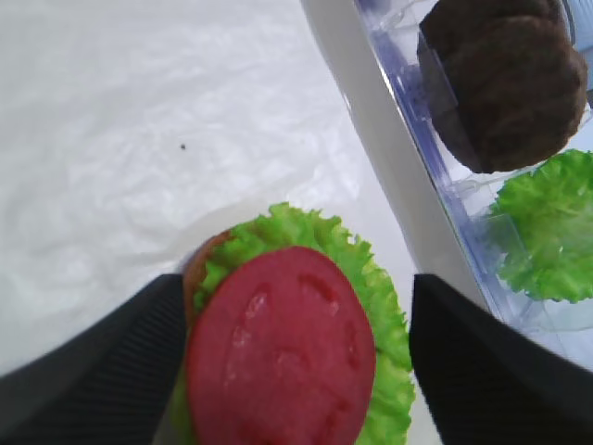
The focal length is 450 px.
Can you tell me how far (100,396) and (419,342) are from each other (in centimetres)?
7.4

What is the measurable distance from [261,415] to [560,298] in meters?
0.249

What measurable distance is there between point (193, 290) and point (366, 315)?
0.076 metres

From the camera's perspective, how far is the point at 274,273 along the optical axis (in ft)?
0.549

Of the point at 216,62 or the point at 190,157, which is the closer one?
the point at 190,157

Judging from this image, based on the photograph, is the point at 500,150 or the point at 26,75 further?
the point at 500,150

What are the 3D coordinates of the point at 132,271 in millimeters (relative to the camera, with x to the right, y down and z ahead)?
(-60, 25, 167)

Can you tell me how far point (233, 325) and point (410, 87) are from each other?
21.8 centimetres

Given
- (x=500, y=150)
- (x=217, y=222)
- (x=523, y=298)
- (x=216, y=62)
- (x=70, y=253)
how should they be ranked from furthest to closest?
(x=523, y=298) → (x=500, y=150) → (x=216, y=62) → (x=217, y=222) → (x=70, y=253)

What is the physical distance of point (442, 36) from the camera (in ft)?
0.935

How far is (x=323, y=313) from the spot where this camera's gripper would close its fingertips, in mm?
61

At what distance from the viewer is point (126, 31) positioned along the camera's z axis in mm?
188

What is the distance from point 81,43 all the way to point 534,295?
1.017 feet

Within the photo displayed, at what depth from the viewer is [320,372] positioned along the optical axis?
172mm

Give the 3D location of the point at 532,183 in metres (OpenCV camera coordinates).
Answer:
(0.150, -0.012, 0.293)

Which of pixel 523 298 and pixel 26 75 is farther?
pixel 523 298

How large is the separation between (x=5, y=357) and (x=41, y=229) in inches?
1.59

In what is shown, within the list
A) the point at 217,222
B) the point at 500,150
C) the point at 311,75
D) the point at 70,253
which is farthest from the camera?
the point at 500,150

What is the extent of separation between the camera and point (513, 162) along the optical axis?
278 mm

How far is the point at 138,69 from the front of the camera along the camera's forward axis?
18.8 centimetres

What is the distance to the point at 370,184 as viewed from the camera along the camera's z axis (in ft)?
0.835

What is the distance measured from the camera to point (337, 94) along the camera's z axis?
25.7cm

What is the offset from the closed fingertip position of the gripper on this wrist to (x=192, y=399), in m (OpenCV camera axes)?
(-0.033, 0.032, 0.018)

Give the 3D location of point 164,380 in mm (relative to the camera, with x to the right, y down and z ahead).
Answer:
(-30, 41, 104)

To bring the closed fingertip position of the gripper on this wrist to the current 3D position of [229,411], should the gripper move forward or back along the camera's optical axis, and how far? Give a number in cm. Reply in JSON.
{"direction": "forward", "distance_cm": 2.5}

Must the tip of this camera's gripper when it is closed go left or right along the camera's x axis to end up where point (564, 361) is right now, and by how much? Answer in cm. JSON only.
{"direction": "right", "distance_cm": 4.4}

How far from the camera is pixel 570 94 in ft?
0.799
